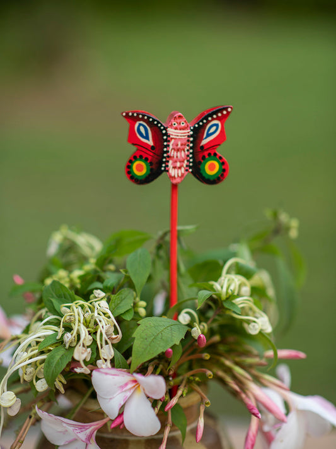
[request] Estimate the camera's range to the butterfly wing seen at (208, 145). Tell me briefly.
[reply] Approximately 435 millimeters.
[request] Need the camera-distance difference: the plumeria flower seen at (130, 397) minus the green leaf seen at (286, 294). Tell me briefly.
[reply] -163 millimeters, approximately.
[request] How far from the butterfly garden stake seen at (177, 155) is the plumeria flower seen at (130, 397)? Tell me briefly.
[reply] Estimated: 163 millimeters.
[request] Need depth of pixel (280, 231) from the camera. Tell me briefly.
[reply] Somewhere near 567 millimeters.
